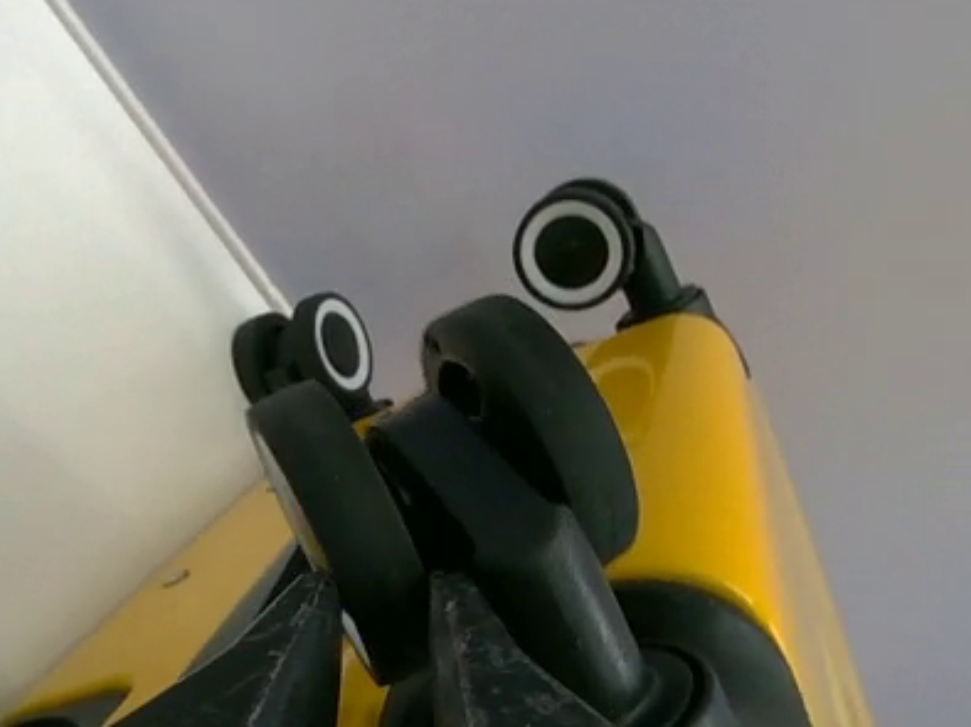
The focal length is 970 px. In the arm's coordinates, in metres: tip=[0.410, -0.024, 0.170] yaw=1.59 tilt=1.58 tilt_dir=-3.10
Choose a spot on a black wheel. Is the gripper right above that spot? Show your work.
Black wheel: at (336, 503)
Going straight down, the gripper lands at: (383, 594)
Gap right in the image ~ -0.016 m
Gap up in the image ~ 0.006 m
Image right, in the arm's axes = (cos(yaw), sin(yaw)) = (cos(1.59), sin(1.59)) = (-0.019, 1.000)
Image up, in the arm's axes = (-sin(yaw), cos(yaw)) = (-1.000, -0.019)
Move = gap right * image right + gap up * image up = -0.016 * (-0.019, 1.000) + 0.006 * (-1.000, -0.019) = (-0.006, -0.016) m
Target = tip + move = (0.410, -0.024) + (-0.006, -0.016) = (0.404, -0.040) m
Length of the move = sqrt((-0.006)**2 + (-0.016)**2) = 0.017 m
Lined up (within 0.02 m)? 0.017 < 0.02, so yes
